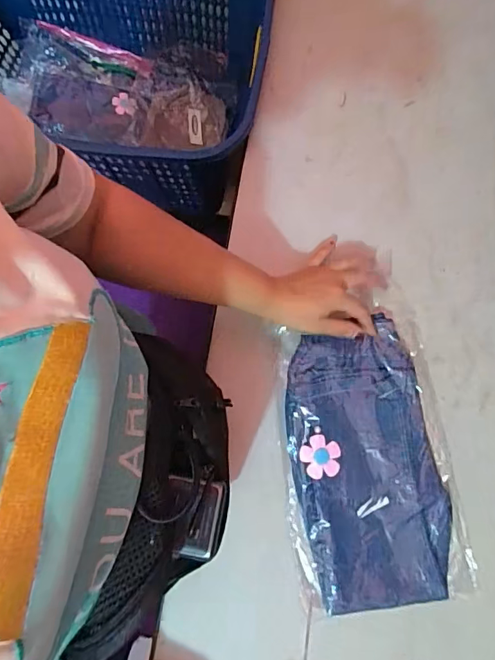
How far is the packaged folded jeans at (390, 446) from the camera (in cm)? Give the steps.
Opposite edges: (377, 313), (434, 602)
Actual size ≈ 33.0 cm
Size in pixels = √((434 - 377)² + (602 - 313)²) = 295 px
Focal length ≈ 450 px
Depth = focal length · actual size / size in pixels = 450 · 33.0 / 295 = 50.3 cm
